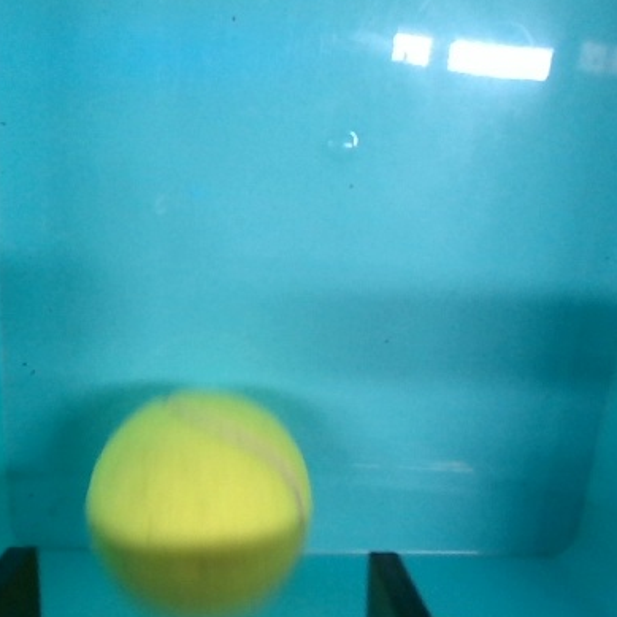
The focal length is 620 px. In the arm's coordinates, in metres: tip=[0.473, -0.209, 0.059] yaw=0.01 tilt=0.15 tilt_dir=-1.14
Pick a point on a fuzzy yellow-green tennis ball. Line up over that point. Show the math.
Fuzzy yellow-green tennis ball: at (200, 490)
Going straight down, the gripper lands at: (207, 528)
Gap right in the picture ≈ -0.001 m
Gap up in the picture ≈ 0.009 m
Picture right, in the arm's axes = (cos(yaw), sin(yaw)) = (cos(0.01), sin(0.01)) = (1.000, 0.010)
Picture up, in the arm's axes = (-sin(yaw), cos(yaw)) = (-0.010, 1.000)
Move = gap right × picture right + gap up × picture up = -0.001 × (1.000, 0.010) + 0.009 × (-0.010, 1.000) = (-0.001, 0.009) m
Target = tip + move = (0.473, -0.209) + (-0.001, 0.009) = (0.472, -0.200) m
Length of the move = √((-0.001)² + 0.009²) = 0.009 m
Lined up to begin with (within 0.02 m)? 0.009 < 0.02, so yes
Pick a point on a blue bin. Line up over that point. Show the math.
Blue bin: at (425, 208)
Going straight down, the gripper lands at: (207, 528)
Gap right in the picture ≈ 0.076 m
Gap up in the picture ≈ 0.091 m
Picture right, in the arm's axes = (cos(yaw), sin(yaw)) = (cos(0.01), sin(0.01)) = (1.000, 0.010)
Picture up, in the arm's axes = (-sin(yaw), cos(yaw)) = (-0.010, 1.000)
Move = gap right × picture right + gap up × picture up = 0.076 × (1.000, 0.010) + 0.091 × (-0.010, 1.000) = (0.075, 0.092) m
Target = tip + move = (0.473, -0.209) + (0.075, 0.092) = (0.548, -0.117) m
Length of the move = √(0.075² + 0.092²) = 0.119 m
Lined up to begin with (within 0.02 m)? 0.119 ≥ 0.02, so no
